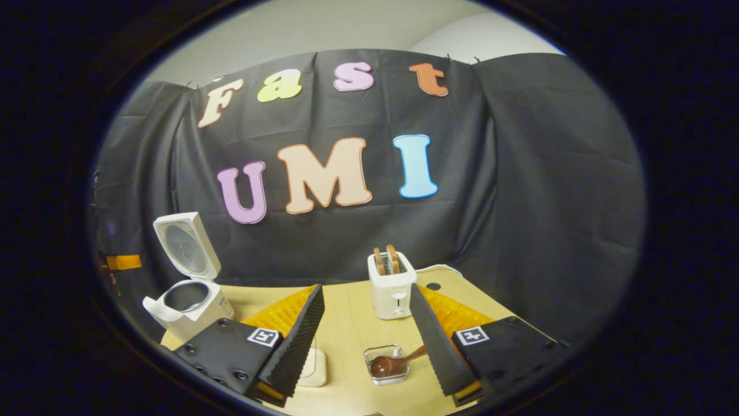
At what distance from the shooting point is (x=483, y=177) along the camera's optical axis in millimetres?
776

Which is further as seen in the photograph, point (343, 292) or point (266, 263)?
point (266, 263)

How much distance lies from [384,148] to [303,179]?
36.5 cm

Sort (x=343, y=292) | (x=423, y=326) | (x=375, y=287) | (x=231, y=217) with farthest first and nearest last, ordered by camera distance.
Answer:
(x=231, y=217) > (x=343, y=292) > (x=375, y=287) > (x=423, y=326)

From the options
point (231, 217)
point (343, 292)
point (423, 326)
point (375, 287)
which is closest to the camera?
point (423, 326)

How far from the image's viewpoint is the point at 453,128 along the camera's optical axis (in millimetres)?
757

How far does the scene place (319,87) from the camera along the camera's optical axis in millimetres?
657

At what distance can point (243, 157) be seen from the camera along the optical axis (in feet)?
2.173

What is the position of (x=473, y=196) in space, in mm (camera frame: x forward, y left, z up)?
(788, -496, 63)

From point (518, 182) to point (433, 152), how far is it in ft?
1.515

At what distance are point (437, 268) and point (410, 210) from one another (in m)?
0.320

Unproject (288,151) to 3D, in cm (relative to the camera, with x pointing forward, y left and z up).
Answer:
(68.4, 33.8, 26.7)

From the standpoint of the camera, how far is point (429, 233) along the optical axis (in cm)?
77.8

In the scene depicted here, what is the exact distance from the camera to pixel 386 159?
74.2cm

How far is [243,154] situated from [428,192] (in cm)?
85.5

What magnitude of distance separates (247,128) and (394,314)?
1.016 m

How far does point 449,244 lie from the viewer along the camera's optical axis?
807mm

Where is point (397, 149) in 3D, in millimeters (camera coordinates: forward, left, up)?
(742, -116, 278)

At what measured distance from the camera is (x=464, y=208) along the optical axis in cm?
79.4

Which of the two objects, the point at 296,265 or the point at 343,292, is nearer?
the point at 343,292

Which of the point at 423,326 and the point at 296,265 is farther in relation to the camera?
the point at 296,265

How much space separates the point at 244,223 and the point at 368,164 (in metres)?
0.636

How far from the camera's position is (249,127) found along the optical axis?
64.3 cm
